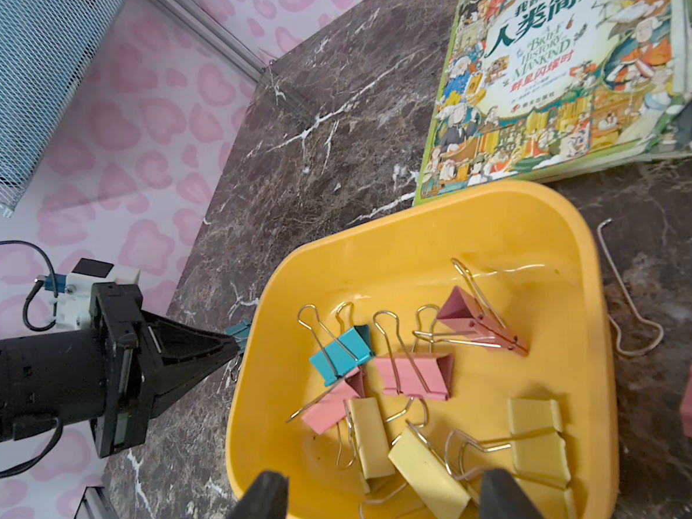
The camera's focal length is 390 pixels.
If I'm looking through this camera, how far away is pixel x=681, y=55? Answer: 19.3 cm.
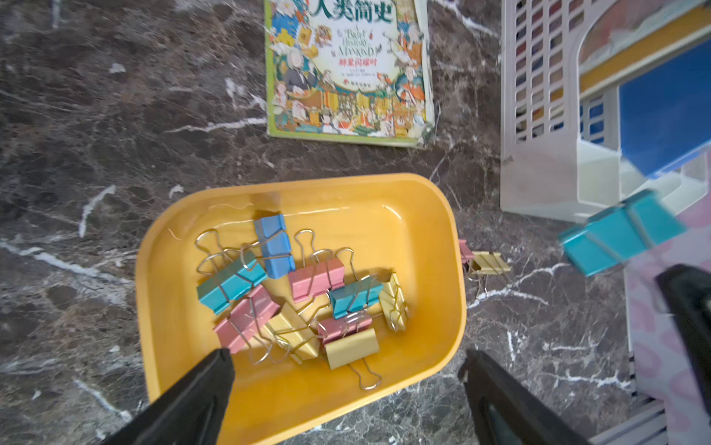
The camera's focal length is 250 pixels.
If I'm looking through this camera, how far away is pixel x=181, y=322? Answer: 18.8 cm.
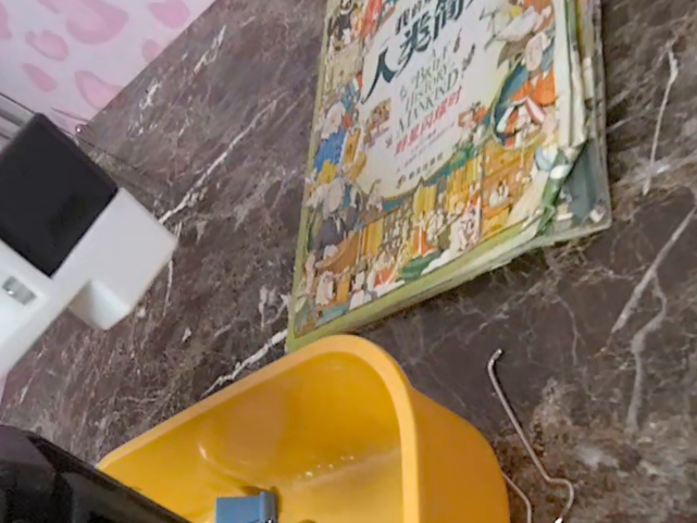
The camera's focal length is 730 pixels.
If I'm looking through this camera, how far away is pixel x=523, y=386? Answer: 26.1 cm.
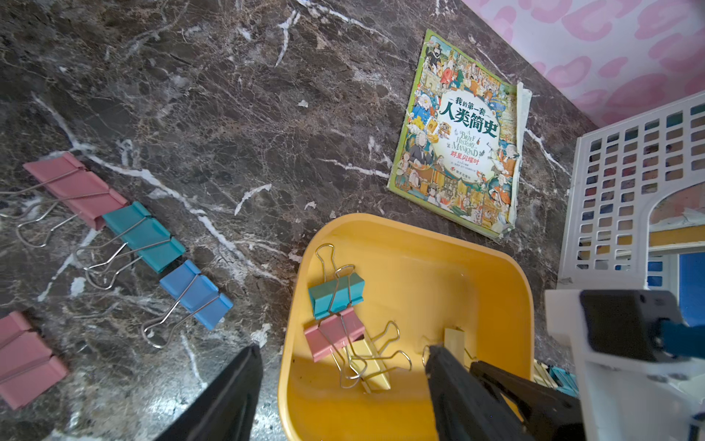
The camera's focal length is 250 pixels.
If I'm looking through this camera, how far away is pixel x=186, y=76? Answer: 22.1 cm.
